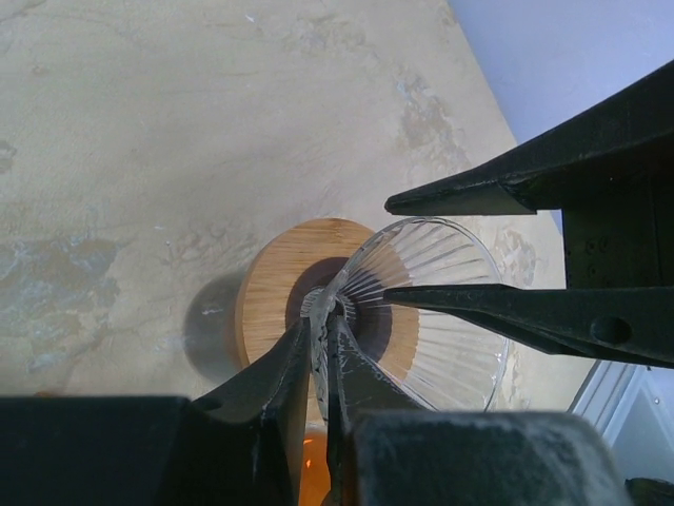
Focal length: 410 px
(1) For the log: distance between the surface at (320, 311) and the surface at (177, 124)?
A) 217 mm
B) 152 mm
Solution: A)
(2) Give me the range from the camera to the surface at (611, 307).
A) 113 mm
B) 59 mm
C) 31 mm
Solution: A)
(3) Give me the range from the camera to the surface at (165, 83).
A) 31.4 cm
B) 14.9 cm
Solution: A)
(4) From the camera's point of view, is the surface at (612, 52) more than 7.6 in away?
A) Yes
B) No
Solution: A)
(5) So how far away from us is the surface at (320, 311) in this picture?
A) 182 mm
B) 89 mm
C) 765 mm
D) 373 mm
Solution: A)
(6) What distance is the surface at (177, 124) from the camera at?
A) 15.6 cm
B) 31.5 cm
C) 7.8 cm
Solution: B)
